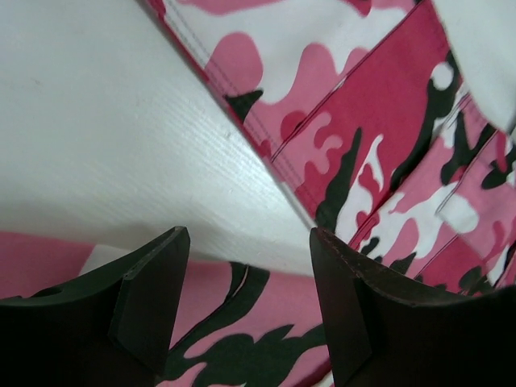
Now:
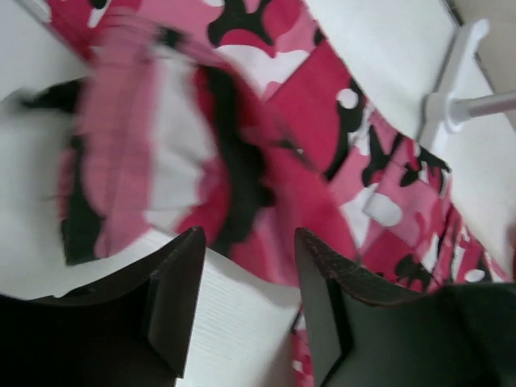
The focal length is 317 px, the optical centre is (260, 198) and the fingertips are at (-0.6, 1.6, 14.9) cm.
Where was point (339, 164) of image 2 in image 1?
[421, 156]
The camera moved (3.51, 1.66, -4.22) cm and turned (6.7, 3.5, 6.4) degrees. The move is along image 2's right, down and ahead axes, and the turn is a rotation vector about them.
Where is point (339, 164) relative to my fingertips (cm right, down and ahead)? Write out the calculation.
Same point in image 1: (421, 156)
Lens distortion: small
Corrected for the turn = (421, 156) rotated by (-6.7, -3.5, -6.4) degrees = (392, 178)
Disparity in x = 392 - 339 = 53 px
Pixels from centre = 392 - 260 = 132 px
Depth = (focal length * move right - pixels from centre * move ahead) / disparity = (317 * 3.51 - 132 * (-4.22)) / 53 = (1112.67 - (-557.04)) / 53 = 1669.71 / 53 = 31.5 cm
Right of the camera = (x - centre x) * depth / focal length = (339 - 260) * 31.5 / 317 = 7.9 cm
Down from the camera = (y - centre y) * depth / focal length = (164 - 198) * 31.5 / 317 = -3.4 cm
Offset = (right, down, depth) - fingertips = (7.9, -3.4, 31.5) - (-0.6, 1.6, 14.9) = (8.5, -5.0, 16.6) cm
Between the fingers? no
